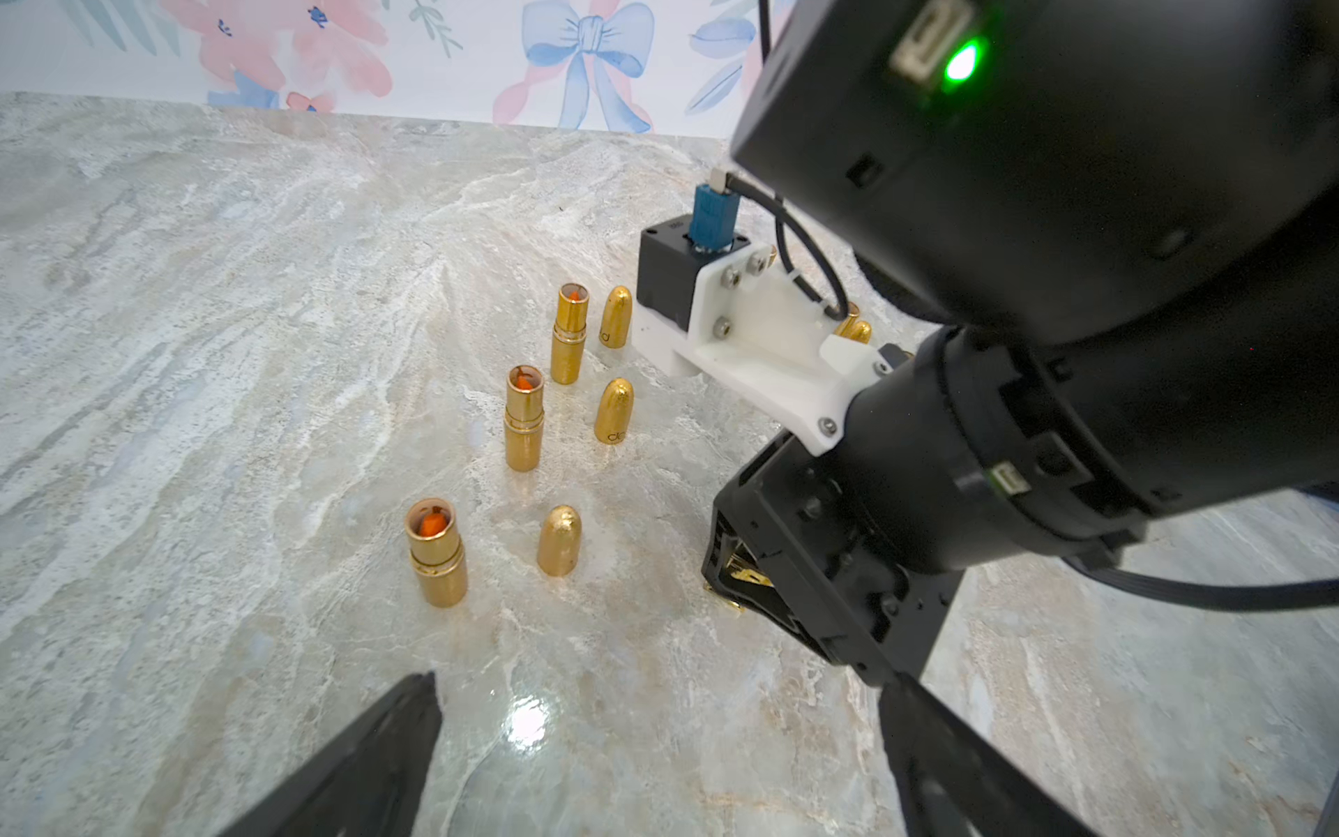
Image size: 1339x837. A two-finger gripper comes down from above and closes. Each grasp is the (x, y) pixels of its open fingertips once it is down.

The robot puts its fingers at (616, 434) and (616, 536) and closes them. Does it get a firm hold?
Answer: No

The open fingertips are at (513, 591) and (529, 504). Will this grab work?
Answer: No

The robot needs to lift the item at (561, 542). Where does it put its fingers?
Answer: [[532, 501], [591, 608]]

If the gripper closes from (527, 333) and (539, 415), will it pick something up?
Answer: No

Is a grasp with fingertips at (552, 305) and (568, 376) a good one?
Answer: Yes

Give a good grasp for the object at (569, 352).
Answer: [[535, 333], [603, 344]]

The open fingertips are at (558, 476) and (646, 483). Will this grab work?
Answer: No

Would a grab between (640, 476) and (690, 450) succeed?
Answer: No

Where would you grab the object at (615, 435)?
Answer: [[583, 433], [637, 412]]

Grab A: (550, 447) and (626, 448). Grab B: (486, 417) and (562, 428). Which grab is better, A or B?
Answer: B

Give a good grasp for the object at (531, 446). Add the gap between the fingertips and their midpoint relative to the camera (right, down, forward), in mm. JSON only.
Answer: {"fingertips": [[483, 422], [563, 425]], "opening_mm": 39, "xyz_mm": [-68, 0, 236]}

